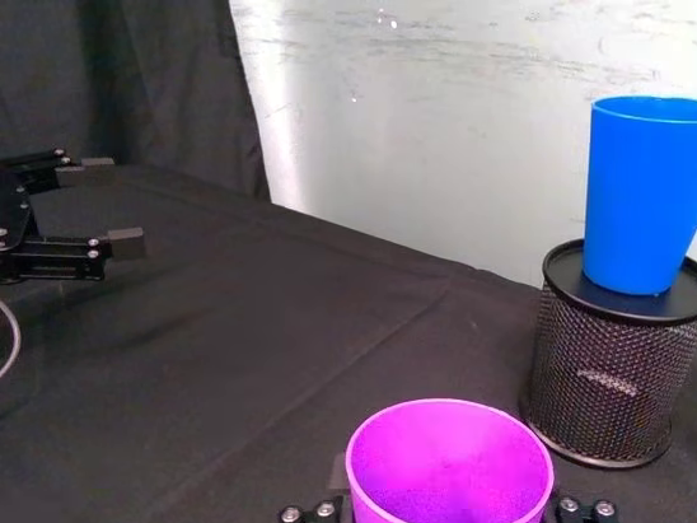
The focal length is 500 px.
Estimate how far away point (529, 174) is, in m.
0.704
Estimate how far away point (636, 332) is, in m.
0.224
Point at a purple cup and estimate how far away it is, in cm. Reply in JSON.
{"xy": [450, 477], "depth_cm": 16.3}
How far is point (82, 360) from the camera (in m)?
0.352
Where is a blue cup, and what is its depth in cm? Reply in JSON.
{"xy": [659, 149], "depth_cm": 19.7}
